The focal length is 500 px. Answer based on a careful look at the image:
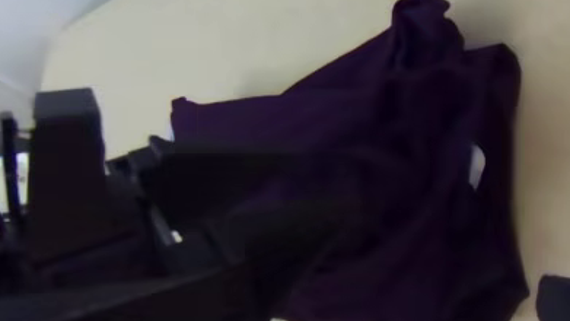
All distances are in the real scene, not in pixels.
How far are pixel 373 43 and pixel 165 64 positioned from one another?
31.1 centimetres

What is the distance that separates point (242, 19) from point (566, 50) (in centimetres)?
32.7

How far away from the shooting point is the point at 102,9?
2.448 feet

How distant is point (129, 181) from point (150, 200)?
0.055ft

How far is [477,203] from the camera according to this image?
0.305 meters

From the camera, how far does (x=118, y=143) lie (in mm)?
627

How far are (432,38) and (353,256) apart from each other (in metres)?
0.153

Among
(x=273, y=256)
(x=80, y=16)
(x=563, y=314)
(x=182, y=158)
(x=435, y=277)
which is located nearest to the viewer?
(x=563, y=314)

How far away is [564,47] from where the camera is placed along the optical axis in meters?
0.297

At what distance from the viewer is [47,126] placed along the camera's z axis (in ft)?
0.563

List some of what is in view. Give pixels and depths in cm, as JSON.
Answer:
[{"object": "small white tag", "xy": [477, 165], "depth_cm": 30.7}]

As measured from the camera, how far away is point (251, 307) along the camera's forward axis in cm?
19.8

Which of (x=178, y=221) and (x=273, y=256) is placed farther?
(x=178, y=221)

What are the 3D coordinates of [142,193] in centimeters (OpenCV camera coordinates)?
(-7.6, 1.7, 25.7)

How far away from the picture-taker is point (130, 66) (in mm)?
643

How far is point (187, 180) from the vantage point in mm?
269

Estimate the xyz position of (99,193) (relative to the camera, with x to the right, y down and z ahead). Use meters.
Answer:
(-0.073, 0.012, 0.186)

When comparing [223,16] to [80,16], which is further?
[80,16]
